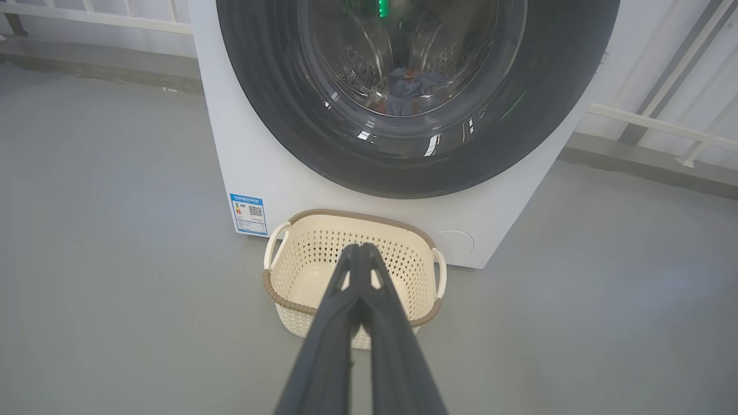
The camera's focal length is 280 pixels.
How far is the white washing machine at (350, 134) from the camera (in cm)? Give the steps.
Physical size: about 56.9 cm
Edges: (213, 134), (570, 134)
Size in the image = 570 - 213 = 357 px
Depth = focal length * physical size / size in the image = 280 * 56.9 / 357 = 44.6 cm
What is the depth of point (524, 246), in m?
0.762
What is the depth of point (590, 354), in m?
0.537
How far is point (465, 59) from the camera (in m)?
0.402
